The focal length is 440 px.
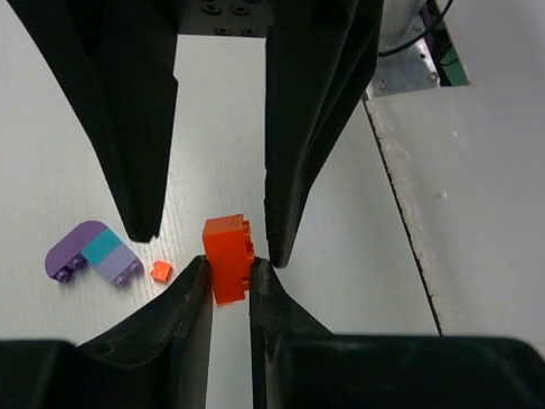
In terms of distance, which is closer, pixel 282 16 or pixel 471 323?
pixel 282 16

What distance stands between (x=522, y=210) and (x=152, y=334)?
1.599ft

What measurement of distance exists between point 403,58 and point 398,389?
535 mm

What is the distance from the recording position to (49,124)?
0.425 metres

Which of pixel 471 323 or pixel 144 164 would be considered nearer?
pixel 144 164

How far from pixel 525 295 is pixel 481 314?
53 mm

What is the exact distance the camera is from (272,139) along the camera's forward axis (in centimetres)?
11.3

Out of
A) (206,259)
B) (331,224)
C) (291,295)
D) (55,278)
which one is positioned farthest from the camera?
(331,224)

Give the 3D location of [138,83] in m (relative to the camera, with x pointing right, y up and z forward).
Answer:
(-0.041, 0.037, 0.132)

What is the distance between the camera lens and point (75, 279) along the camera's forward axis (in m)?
0.382

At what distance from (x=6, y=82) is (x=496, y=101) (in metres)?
0.534

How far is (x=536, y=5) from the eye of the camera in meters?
0.573

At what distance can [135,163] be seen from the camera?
134mm

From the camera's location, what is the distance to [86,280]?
383 mm

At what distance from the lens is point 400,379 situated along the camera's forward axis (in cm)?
3.2

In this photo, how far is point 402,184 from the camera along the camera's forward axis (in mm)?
464

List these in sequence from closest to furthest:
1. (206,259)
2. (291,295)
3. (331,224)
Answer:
(206,259) → (291,295) → (331,224)

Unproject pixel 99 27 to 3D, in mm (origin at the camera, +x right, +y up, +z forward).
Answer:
(-44, 45, 109)

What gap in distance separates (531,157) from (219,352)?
0.397 m

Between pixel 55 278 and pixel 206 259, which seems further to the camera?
pixel 55 278

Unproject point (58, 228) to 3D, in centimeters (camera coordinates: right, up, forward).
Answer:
(-19.9, -2.2, 39.4)

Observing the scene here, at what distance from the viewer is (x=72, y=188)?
1.338 ft

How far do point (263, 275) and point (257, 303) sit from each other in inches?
0.89
